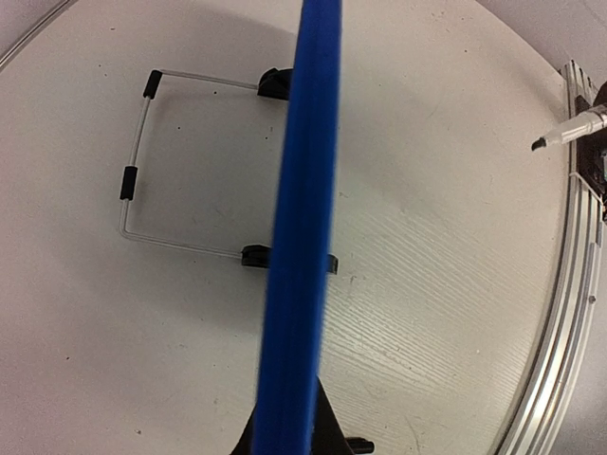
Q: Which object lies further away from the lens, the point at x=359, y=310 or the point at x=419, y=83?
A: The point at x=419, y=83.
Q: Which object lies further away from the lens, the point at x=506, y=338 or the point at x=167, y=275?
A: The point at x=506, y=338.
Q: Range to the point at x=431, y=388 (inches)?
A: About 9.8 in.
Q: Can you tell how far the point at x=144, y=280 is from the camera (inches)?
A: About 9.0 in.
Q: Depth reading at the point at x=59, y=231 (inches)?
A: About 8.8 in.
